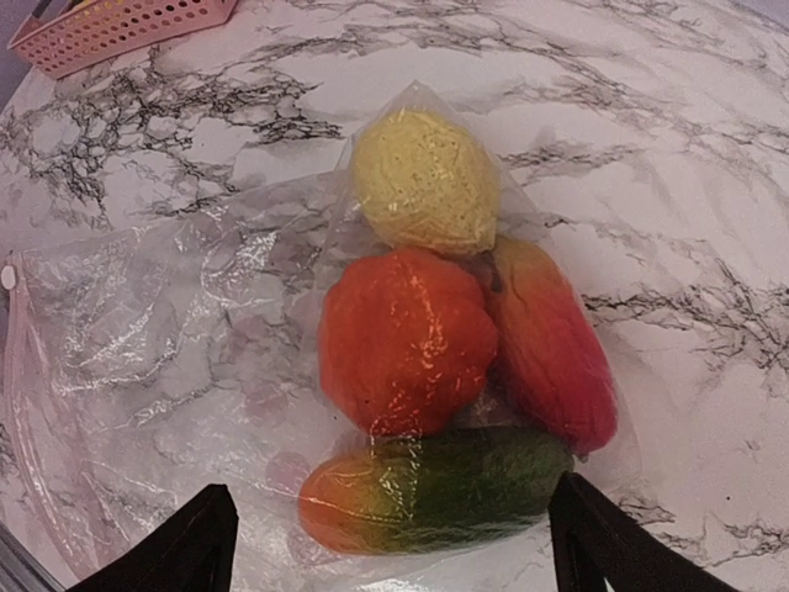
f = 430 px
Query: Which half of a non-mirrored copy of this photo contains the part of the bag at (x=163, y=352), left or right?
Result: left
Query: If an object sitting exactly at the photo's centre swapped places with the bag at (x=163, y=352), which way would that object move, right or left?
Result: left
